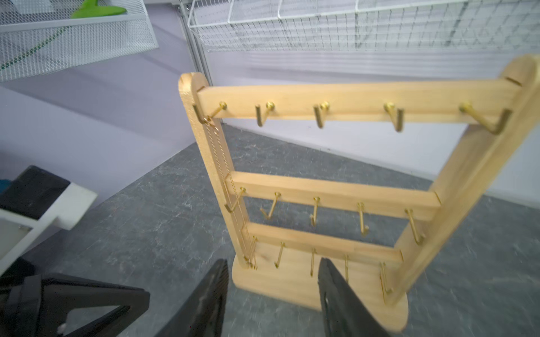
Reaching the gold hook seen at (x=396, y=114) means the fingers travel 7 centimeters right, 6 centimeters up and 5 centimeters forward.
